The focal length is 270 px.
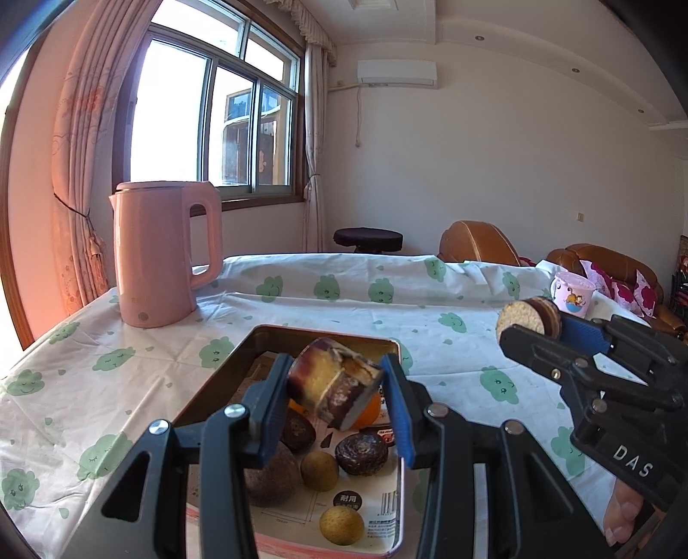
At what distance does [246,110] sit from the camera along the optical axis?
148.0cm

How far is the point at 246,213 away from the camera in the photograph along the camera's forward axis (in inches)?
62.88

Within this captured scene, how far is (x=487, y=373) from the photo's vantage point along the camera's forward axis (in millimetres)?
262

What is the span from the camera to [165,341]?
29.4 cm

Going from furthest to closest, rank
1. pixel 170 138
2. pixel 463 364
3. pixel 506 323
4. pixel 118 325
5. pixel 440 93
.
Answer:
pixel 440 93 → pixel 170 138 → pixel 118 325 → pixel 463 364 → pixel 506 323

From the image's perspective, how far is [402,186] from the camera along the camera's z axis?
2.331 m

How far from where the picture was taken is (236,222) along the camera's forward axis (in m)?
1.517

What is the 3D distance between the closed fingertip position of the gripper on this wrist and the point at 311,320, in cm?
23.6

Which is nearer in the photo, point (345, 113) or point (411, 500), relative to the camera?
point (411, 500)

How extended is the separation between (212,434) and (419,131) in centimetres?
272.0

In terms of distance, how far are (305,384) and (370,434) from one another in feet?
0.346

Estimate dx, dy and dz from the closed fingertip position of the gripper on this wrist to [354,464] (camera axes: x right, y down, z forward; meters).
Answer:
(0.012, 0.075, 0.013)

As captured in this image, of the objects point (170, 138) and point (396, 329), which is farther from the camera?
point (170, 138)

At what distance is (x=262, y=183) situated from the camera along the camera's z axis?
190.2 cm

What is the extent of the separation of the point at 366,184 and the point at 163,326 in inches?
95.86

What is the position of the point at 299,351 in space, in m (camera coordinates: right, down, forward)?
(-0.040, 0.061, 0.276)

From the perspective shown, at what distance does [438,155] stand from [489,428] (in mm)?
2638

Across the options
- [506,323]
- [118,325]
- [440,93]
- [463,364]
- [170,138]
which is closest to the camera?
[506,323]

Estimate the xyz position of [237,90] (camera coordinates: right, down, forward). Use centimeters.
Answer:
(-68.5, -141.2, 131.4)

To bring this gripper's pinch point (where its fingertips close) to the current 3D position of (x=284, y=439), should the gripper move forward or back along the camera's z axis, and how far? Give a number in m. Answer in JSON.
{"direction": "forward", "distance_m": 0.026}

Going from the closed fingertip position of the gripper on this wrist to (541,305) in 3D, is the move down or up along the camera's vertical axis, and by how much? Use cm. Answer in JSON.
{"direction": "up", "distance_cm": 2.9}

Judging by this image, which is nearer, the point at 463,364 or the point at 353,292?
the point at 463,364

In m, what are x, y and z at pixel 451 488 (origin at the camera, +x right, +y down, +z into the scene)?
(0.028, 0.047, 0.046)

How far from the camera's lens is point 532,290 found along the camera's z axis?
1.497 ft

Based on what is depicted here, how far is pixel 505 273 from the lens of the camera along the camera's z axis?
476 mm

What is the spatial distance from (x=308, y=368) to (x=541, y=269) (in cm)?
66.6

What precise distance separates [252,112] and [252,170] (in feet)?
1.508
